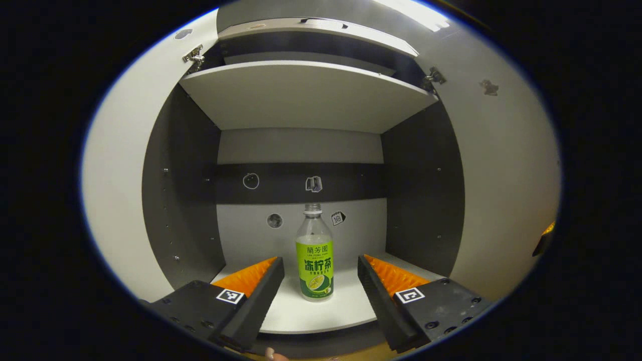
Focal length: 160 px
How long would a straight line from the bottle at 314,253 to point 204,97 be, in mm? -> 385 mm
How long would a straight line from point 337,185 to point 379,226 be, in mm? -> 201 mm
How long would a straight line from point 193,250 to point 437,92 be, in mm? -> 608 mm
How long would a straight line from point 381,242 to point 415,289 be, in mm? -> 441 mm
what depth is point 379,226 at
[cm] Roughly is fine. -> 46 cm
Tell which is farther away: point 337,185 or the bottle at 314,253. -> point 337,185
